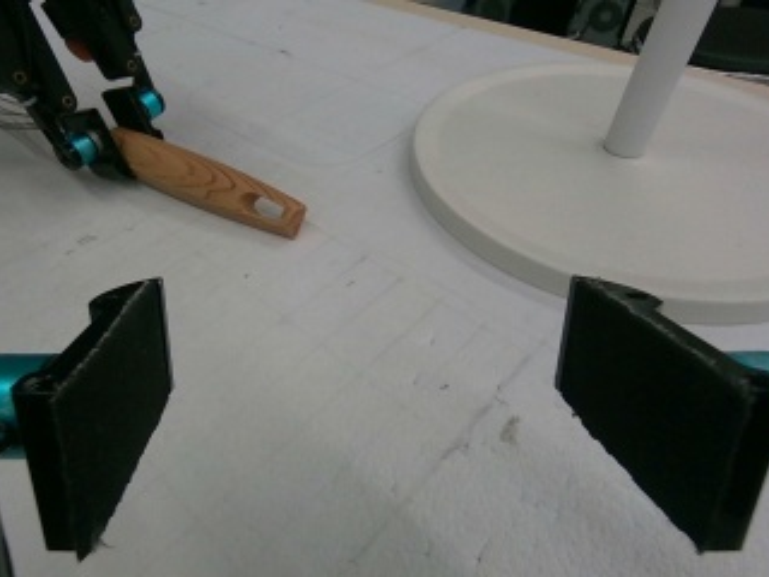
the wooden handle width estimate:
23 millimeters.
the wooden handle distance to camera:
252 millimeters.
